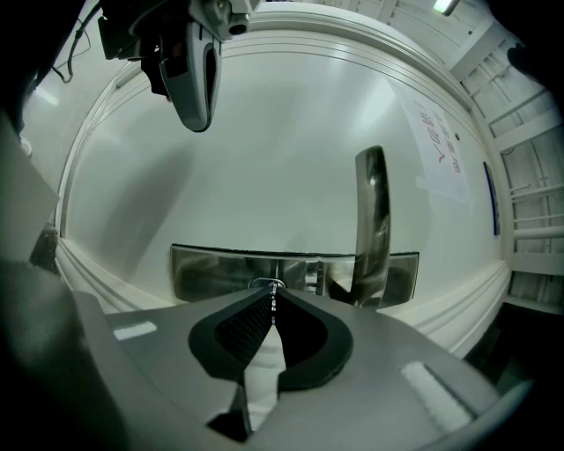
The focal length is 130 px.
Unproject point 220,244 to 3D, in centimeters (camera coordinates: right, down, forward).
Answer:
(-6.9, 2.6, 14.4)

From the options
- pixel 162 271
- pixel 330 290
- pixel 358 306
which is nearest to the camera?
pixel 358 306

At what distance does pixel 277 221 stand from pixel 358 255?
0.290 ft

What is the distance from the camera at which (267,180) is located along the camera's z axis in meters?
0.150

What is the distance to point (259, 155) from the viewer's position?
0.503 ft

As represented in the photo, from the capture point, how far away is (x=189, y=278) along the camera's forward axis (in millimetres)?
134

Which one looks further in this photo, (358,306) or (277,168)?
(277,168)

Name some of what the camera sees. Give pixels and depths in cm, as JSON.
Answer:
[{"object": "round keyhole", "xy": [267, 283], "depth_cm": 12.9}, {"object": "lever handle", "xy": [371, 220], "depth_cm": 7.9}, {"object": "metal lock plate", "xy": [211, 269], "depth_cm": 13.4}, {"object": "thin toothed key", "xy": [272, 303], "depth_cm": 10.0}]

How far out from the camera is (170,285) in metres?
0.136

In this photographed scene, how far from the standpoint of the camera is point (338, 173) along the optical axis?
0.491 feet

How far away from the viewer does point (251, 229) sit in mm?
146

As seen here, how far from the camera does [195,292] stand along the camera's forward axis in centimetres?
13.2

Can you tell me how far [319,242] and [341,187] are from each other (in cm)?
7.2

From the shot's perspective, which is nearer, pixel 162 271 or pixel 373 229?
pixel 373 229

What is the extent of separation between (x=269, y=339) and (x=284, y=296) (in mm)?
68

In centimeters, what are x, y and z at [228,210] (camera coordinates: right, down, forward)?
(-6.0, -1.3, 14.8)

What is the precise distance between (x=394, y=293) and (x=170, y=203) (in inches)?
12.62

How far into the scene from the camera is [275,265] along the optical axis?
5.17 inches
